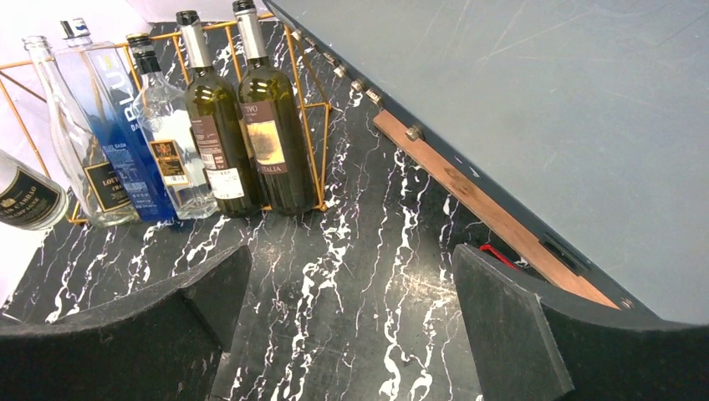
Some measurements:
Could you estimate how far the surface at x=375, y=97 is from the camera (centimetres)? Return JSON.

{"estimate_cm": 28.9}

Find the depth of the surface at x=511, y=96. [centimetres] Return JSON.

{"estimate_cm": 23.4}

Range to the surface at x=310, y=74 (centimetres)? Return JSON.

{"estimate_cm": 65.9}

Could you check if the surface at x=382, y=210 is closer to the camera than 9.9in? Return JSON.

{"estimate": false}

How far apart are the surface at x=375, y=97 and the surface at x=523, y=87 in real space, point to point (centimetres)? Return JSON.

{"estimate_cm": 10.8}

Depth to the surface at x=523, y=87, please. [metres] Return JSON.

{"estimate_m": 0.234}

